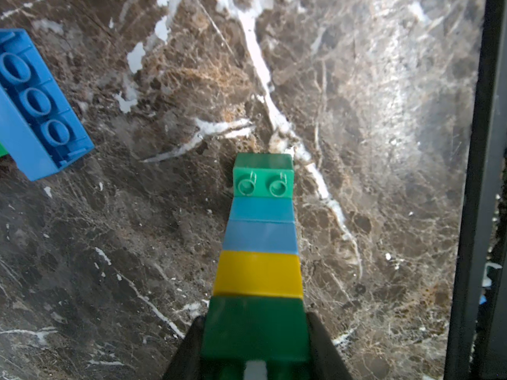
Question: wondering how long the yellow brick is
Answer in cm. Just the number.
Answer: 3.1

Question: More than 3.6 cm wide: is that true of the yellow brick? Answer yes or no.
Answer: No.

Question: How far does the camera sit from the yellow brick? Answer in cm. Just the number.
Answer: 9.6

